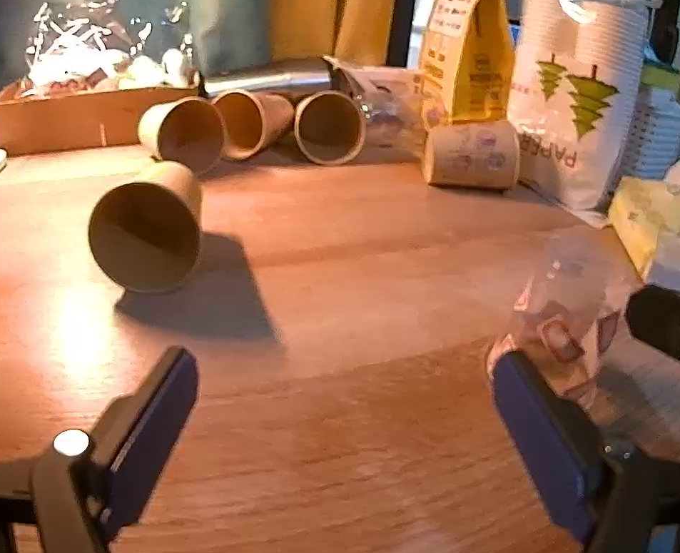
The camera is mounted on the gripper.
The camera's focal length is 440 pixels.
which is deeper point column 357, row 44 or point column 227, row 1 point column 357, row 44
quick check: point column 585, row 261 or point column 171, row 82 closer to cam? point column 585, row 261
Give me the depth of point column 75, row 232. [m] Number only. 0.288
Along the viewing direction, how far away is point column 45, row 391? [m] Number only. 0.174
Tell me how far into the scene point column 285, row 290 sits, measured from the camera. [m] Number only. 0.263
